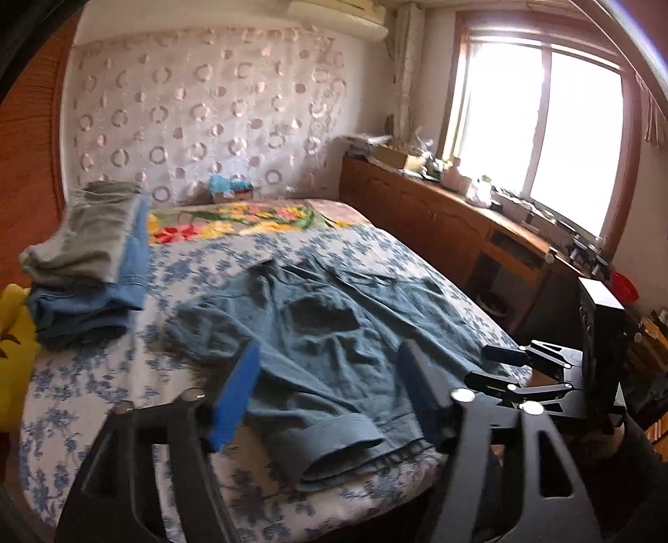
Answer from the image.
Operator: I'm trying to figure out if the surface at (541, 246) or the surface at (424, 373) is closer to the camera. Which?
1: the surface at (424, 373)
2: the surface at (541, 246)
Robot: 1: the surface at (424, 373)
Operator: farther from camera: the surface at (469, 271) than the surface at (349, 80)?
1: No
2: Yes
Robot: 1: No
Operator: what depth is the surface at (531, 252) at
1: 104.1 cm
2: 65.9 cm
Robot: 1: 104.1 cm
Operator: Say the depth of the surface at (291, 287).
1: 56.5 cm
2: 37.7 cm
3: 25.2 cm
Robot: 2: 37.7 cm
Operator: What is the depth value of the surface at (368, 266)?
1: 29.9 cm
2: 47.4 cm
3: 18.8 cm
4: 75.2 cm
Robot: 2: 47.4 cm
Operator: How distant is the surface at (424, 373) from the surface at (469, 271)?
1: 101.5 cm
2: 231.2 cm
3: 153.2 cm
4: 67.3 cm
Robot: 3: 153.2 cm
